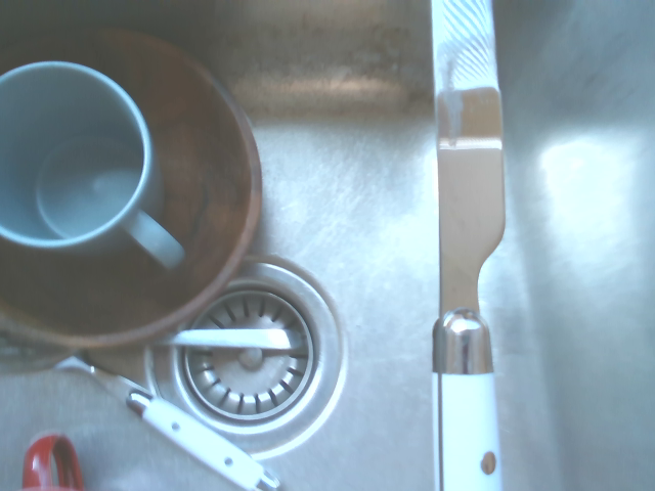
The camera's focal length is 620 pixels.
Can you tell how far the brown bowl @ (220,184) is from the camera (centimeters)? Digits only.
37.6
Depth to pixel (15,46), please. I need it in centimeters. Digits only.
34.7
For this image, determine the depth of pixel (305,453). I need it in centimeters. Digits only.
36.1
